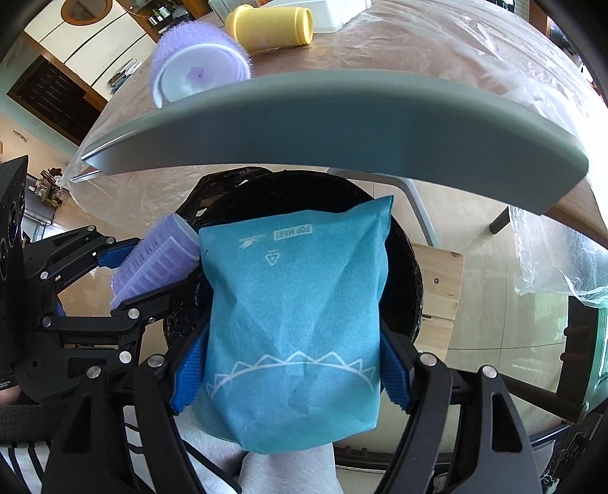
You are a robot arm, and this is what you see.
camera to the spot at x=257, y=309 distance pls
Measure in inches. Number only.
3.2
camera to the spot at x=206, y=131 distance pls
Measure in inches. Number only.
3.1
camera to the spot at x=402, y=302 distance pls
Measure in inches. Number only.
6.3
camera to the spot at x=324, y=140 distance pls
Measure in inches. Number only.
2.7
camera to the spot at x=151, y=131 distance pls
Measure in inches. Number only.
3.2
camera to the spot at x=185, y=171 distance pls
Measure in inches. Number only.
17.9
depth of the spot at x=213, y=98
Measure in inches. Number only.
2.5
Roughly how far is the spot at x=324, y=140 from the spot at x=402, y=302 in the actual scene (inches)? Number only.
5.4
